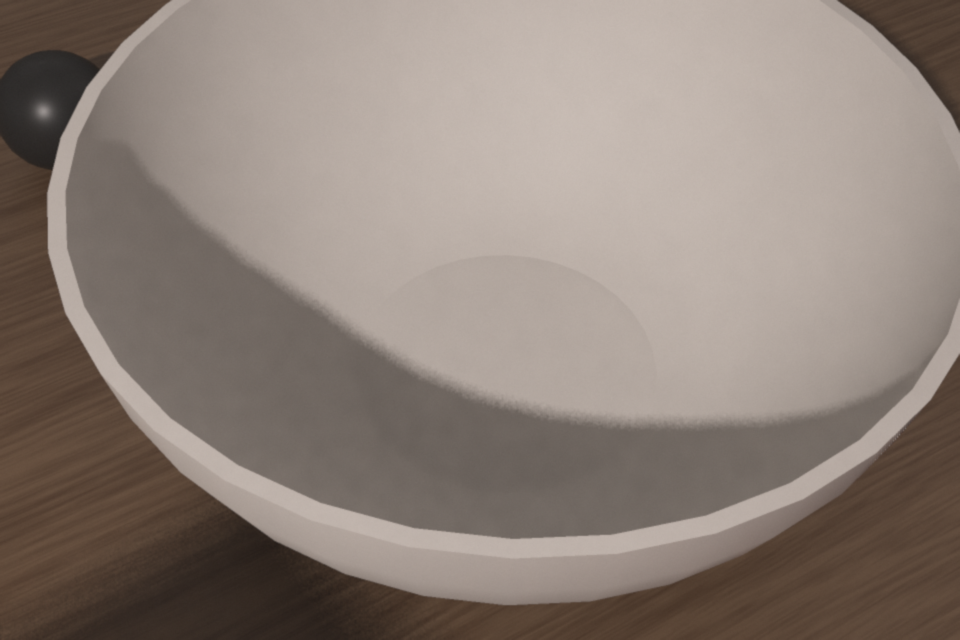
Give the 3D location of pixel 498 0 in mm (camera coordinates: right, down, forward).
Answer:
(4, -74, 282)

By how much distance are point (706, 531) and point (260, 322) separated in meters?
0.123

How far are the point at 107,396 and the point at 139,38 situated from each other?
0.077 metres

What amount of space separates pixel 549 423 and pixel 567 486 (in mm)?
16

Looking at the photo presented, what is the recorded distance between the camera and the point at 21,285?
28.3 cm

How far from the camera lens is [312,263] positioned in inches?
10.81

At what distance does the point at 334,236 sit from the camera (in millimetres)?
279

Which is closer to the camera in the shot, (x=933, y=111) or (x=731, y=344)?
(x=933, y=111)

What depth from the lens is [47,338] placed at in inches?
10.74

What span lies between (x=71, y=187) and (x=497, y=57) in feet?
0.369

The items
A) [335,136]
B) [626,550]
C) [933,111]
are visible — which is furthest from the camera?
[335,136]

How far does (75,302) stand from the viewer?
194mm

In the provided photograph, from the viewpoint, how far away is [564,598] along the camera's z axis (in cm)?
18.6

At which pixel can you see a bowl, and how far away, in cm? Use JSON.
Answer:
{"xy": [513, 274], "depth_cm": 28.2}

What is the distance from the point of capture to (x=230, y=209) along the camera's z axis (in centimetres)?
26.3

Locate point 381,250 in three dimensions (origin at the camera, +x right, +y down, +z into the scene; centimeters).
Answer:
(-2.3, -1.6, 28.3)

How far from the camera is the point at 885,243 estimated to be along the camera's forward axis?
23.8 centimetres

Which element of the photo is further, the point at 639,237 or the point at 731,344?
the point at 639,237
